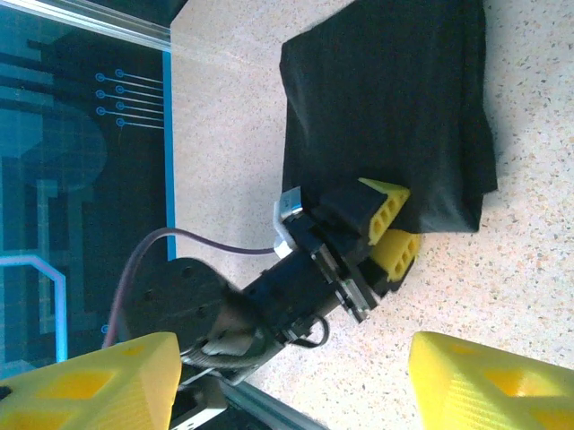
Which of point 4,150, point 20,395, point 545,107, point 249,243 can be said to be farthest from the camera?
point 4,150

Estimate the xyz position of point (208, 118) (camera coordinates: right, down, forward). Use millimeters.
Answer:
(-142, -179, 625)

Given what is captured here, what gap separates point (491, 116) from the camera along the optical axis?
26.0 centimetres

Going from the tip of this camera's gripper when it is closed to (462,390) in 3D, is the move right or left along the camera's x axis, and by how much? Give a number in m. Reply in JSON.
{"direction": "right", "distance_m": 0.031}

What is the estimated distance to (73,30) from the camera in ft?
2.364

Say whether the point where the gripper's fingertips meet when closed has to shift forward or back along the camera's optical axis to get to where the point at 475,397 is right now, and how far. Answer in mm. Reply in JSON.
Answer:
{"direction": "back", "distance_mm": 32}

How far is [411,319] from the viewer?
315 millimetres

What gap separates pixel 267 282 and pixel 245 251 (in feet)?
0.840

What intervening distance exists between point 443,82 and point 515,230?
122 mm

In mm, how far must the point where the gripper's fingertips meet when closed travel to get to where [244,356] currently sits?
154

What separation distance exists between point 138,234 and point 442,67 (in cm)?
70.7

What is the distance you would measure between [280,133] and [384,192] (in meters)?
0.236

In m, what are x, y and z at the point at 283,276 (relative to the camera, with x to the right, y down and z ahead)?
(-0.003, 0.043, 0.262)

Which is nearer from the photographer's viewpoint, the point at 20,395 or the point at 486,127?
the point at 20,395

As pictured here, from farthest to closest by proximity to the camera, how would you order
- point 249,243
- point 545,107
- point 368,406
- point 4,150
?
point 4,150
point 249,243
point 368,406
point 545,107

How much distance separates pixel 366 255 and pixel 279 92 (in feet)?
0.968

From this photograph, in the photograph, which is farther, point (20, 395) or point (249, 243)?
point (249, 243)

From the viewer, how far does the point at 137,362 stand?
0.237 ft

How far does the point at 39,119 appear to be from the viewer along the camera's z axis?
2.227 feet

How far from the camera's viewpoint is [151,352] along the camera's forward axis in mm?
77

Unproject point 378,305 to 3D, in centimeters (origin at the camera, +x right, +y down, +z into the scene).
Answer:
(8.8, 8.5, 34.2)

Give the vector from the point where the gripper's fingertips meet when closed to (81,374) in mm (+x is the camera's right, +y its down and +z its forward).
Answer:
(-43, -3, -23)

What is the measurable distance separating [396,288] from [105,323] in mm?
676

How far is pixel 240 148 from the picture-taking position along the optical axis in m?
0.541

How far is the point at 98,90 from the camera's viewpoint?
74.6cm

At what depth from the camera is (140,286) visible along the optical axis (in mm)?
205
